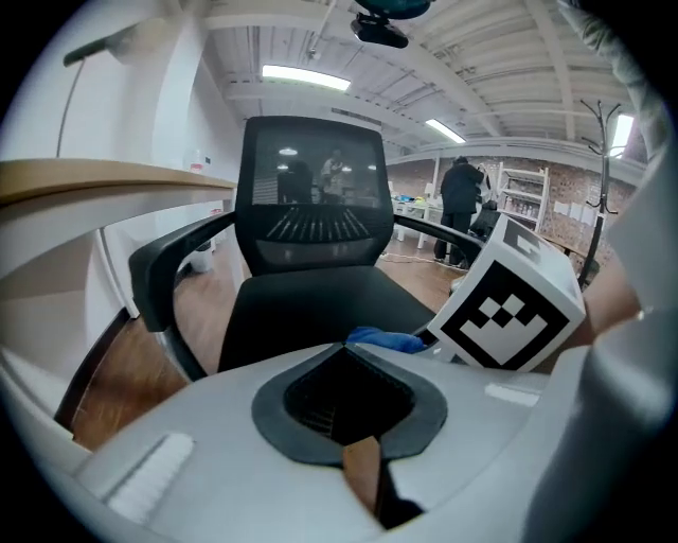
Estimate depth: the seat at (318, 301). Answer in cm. 40.8
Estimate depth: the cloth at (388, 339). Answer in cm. 18.5
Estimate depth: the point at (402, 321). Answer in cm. 36.0
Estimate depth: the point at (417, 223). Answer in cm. 43.2
